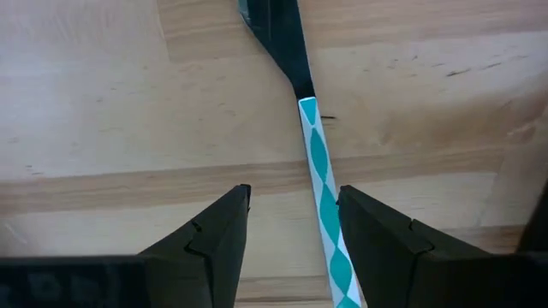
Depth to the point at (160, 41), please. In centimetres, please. Roughly 9.7 centimetres.
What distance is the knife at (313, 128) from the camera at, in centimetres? The knife at (313, 128) sits about 10.3 centimetres away.
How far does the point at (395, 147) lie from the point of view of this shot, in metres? The camera is 0.116 metres from the point at (395, 147).
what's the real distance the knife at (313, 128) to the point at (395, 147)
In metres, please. It's about 0.038 metres.
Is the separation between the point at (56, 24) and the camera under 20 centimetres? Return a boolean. true
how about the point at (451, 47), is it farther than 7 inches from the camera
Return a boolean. false
